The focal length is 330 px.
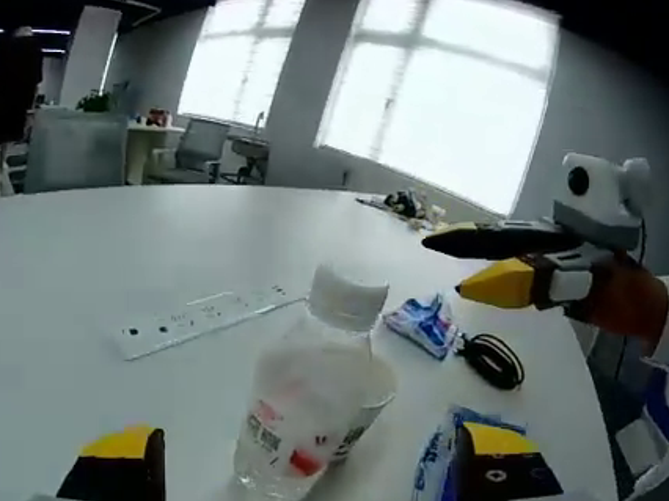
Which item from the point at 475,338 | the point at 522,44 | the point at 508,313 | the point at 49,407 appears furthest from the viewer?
the point at 522,44

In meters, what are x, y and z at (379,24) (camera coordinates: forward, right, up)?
(2.435, 0.432, 2.030)

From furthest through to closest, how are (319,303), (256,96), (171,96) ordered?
(171,96) → (256,96) → (319,303)

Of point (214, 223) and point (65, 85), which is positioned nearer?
point (214, 223)

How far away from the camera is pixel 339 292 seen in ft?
0.431

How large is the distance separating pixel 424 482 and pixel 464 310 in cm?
48.2

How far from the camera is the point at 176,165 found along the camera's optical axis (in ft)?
9.134

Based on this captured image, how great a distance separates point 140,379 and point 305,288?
308 mm

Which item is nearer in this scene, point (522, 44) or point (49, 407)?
point (49, 407)

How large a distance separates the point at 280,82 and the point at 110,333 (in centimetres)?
326.7

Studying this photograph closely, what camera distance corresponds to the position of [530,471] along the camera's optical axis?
66 millimetres

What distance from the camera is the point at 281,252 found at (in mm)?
629

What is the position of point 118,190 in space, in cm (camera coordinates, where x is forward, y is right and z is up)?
(69.1, -53.3, 16.4)

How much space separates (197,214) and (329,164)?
226.0 centimetres

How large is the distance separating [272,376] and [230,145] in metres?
3.201

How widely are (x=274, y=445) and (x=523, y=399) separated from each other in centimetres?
42.0

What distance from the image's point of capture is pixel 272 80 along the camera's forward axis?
3.120 m

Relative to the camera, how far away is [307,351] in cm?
13.7

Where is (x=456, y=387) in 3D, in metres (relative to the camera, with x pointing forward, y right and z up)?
(0.385, 0.162, -0.174)

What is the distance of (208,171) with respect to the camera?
260.0 cm

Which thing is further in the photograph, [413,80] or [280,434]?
[413,80]

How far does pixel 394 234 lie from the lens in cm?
109.7

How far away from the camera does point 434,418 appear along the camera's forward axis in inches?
12.41
